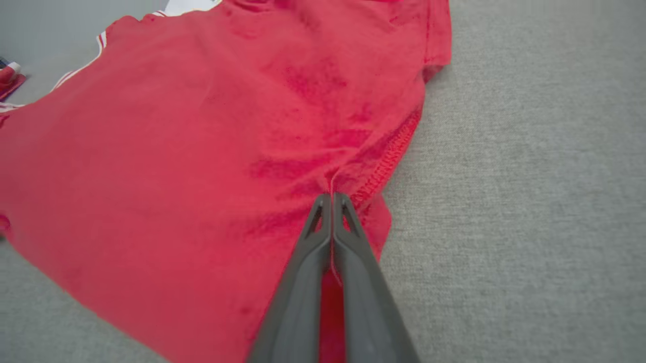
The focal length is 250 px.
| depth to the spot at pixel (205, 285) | 11.8 cm |
